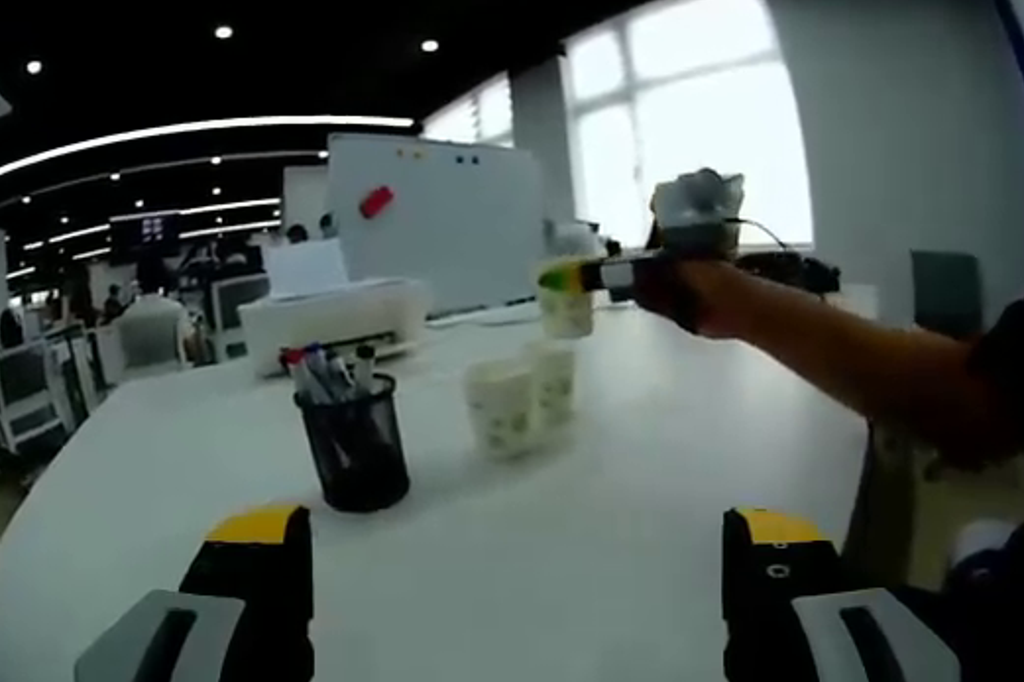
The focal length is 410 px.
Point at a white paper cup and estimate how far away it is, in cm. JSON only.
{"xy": [496, 388], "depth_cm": 36.2}
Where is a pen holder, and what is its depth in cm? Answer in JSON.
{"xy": [356, 439], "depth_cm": 29.5}
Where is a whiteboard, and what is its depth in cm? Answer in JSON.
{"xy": [460, 223], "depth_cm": 140.7}
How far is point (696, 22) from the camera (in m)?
1.930
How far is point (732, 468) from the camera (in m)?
0.307
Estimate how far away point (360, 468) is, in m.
0.299
